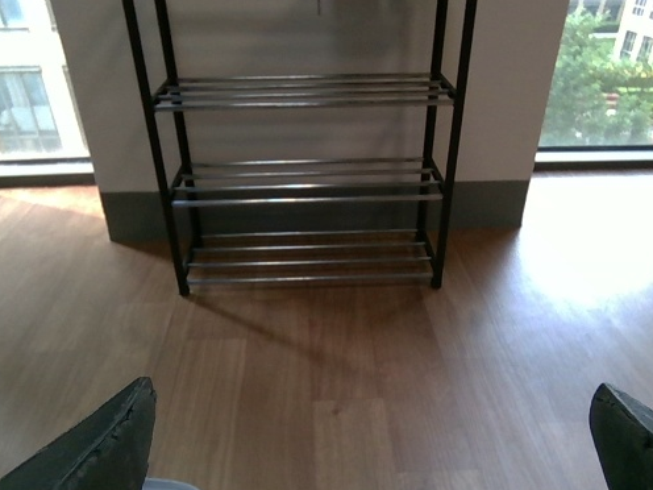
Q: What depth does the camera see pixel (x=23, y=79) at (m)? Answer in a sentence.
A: The depth of pixel (x=23, y=79) is 1.397 m.
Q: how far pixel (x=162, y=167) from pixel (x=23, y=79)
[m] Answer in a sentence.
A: The estimated distance from pixel (x=23, y=79) to pixel (x=162, y=167) is 0.754 m.
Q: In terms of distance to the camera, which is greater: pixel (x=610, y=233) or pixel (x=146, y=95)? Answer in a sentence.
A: Ranking pixel (x=610, y=233) and pixel (x=146, y=95) by depth, the farther comes out as pixel (x=610, y=233).
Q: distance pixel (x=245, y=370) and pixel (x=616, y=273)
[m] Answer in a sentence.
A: Pixel (x=616, y=273) lies at a distance from pixel (x=245, y=370) of about 0.779 m.
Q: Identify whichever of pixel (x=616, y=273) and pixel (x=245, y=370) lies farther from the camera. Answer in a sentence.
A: From the camera's viewpoint, the farther of pixel (x=616, y=273) and pixel (x=245, y=370) is pixel (x=616, y=273).
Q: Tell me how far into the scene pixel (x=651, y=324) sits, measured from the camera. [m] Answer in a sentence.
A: The distance from the camera to pixel (x=651, y=324) comes out to 0.913 m.
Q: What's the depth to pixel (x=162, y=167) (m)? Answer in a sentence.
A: Pixel (x=162, y=167) is at a depth of 0.926 m.
